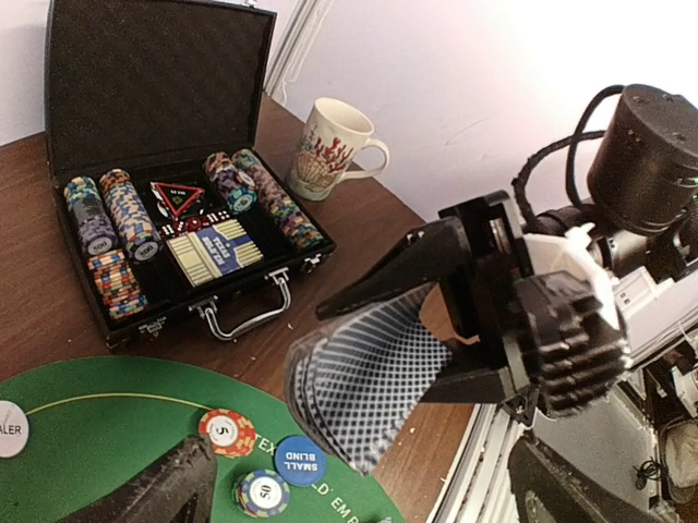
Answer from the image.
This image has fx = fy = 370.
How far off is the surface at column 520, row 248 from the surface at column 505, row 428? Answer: 0.395 metres.
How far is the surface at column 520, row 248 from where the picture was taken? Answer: 0.155 metres.
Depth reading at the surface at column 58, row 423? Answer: 0.209 metres.
